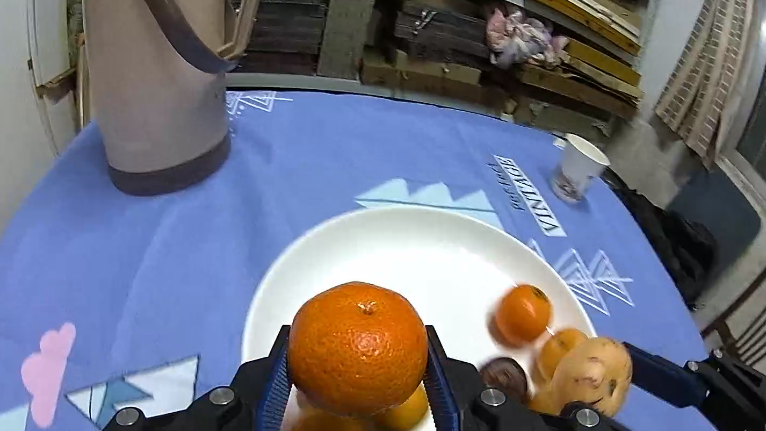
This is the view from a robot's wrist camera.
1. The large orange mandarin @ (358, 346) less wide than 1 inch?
nope
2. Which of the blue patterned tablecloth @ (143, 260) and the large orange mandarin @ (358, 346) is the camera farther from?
the blue patterned tablecloth
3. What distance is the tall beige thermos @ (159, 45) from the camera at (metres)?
0.199 metres
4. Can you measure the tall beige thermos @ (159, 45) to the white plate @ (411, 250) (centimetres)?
28.0 centimetres
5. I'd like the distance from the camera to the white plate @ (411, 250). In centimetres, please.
27.4 centimetres
